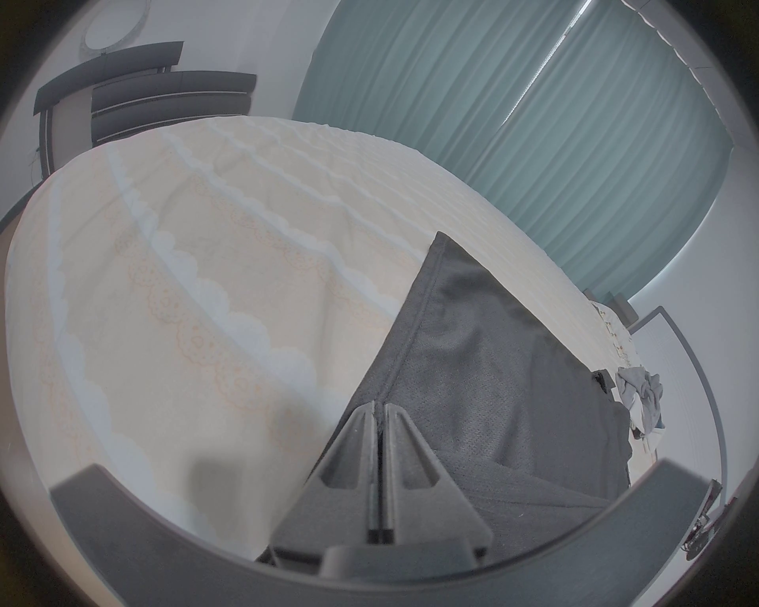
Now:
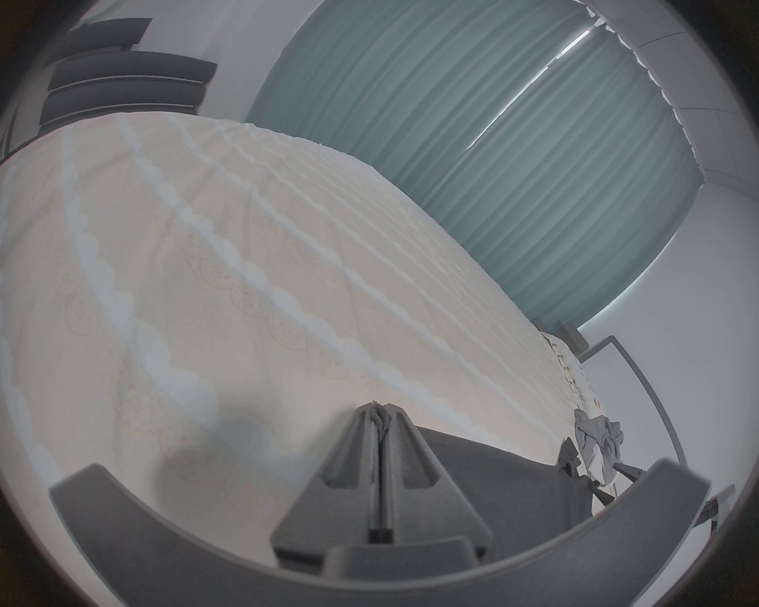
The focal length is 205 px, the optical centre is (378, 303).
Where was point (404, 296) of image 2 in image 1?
[456, 226]
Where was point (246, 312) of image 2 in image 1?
[383, 211]
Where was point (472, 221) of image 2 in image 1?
[515, 193]
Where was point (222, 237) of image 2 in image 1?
[358, 185]
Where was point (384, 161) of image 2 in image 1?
[426, 144]
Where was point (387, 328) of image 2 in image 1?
[448, 234]
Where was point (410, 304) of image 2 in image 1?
[460, 230]
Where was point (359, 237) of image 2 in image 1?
[423, 195]
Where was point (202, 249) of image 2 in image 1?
[353, 188]
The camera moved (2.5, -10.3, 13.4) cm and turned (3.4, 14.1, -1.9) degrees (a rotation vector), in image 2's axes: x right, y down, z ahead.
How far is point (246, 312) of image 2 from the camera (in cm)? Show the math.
In image 1: (383, 211)
Lens distortion: too large to triangulate
Depth by eye ≈ 10.2 cm
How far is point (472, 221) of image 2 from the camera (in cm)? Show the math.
In image 1: (515, 193)
Lens distortion: too large to triangulate
Depth by eye ≈ 125.5 cm
